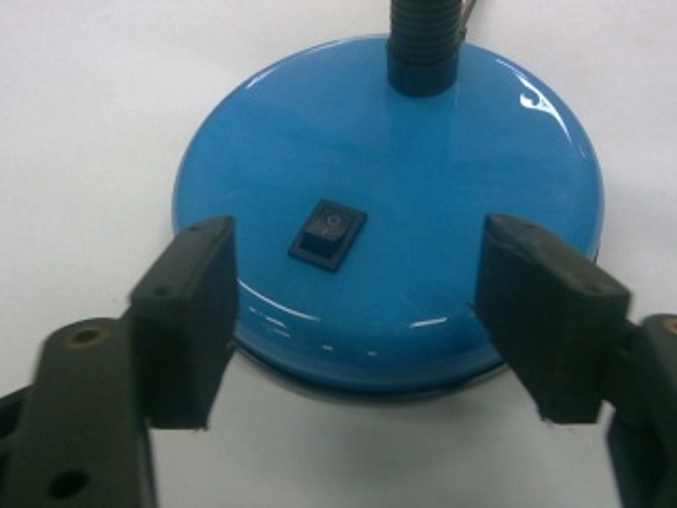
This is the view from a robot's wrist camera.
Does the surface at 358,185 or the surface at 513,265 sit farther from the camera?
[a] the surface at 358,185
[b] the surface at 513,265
[a] the surface at 358,185
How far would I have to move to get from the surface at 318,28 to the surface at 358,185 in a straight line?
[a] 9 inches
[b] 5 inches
[b] 5 inches
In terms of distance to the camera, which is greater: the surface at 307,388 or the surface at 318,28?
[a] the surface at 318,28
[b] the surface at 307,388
[a] the surface at 318,28
